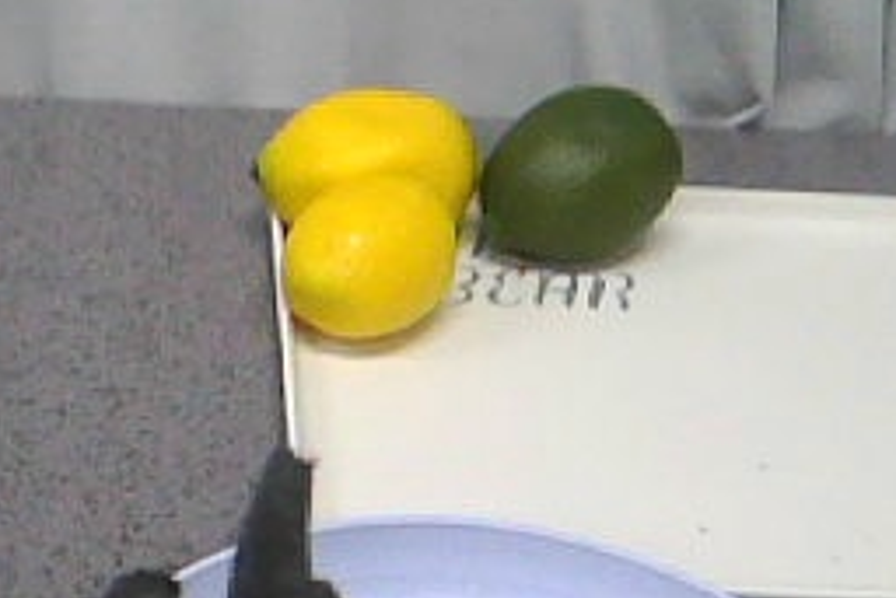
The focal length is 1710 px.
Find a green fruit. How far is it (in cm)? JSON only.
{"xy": [575, 180], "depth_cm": 65.5}
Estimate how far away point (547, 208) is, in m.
0.660
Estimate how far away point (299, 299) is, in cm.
61.3
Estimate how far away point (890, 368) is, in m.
0.637
